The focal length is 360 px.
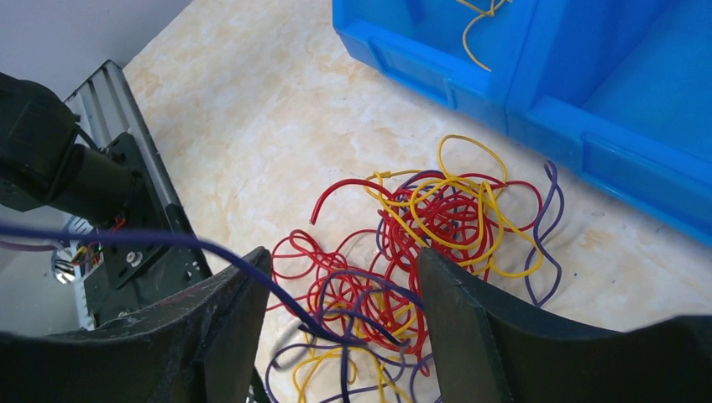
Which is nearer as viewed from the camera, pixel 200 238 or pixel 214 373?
pixel 214 373

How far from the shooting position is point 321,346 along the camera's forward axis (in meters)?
0.230

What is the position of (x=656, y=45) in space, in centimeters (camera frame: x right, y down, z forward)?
(18.3, -9.6, 21.9)

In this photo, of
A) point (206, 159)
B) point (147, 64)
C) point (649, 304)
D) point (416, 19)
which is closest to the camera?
point (649, 304)

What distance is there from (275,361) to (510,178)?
193 millimetres

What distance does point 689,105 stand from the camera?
0.651 ft

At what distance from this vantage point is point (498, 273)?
0.676ft

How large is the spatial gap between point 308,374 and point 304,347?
17 millimetres

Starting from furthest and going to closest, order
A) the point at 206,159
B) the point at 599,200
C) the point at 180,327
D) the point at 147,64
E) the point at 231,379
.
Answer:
the point at 147,64
the point at 206,159
the point at 599,200
the point at 231,379
the point at 180,327

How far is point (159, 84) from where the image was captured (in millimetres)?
463

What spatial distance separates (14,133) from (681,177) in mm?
401

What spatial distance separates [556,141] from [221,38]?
41.6 cm

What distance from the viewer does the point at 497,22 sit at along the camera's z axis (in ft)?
0.902

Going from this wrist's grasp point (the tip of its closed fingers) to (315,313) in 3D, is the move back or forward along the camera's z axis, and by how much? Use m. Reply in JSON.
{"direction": "forward", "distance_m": 0.085}

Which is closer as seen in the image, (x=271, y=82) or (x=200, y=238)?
(x=200, y=238)

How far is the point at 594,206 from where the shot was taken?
200 mm

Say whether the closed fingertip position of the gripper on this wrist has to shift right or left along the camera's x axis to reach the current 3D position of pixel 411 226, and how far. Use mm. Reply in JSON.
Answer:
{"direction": "right", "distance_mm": 35}

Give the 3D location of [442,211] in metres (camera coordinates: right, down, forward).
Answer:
(0.048, 0.004, 0.203)

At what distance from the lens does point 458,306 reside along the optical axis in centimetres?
9.7

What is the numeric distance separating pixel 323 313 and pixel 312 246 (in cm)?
5.1

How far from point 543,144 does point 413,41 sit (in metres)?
0.104

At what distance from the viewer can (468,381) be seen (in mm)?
89

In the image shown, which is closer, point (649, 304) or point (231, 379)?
point (231, 379)

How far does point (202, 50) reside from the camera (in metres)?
0.454

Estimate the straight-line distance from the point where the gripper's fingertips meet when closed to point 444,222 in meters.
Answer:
0.081

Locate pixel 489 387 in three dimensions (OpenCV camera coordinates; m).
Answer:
(0.028, 0.039, 0.076)

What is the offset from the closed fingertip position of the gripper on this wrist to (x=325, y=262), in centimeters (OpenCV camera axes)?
(-1.8, 2.0, 10.4)
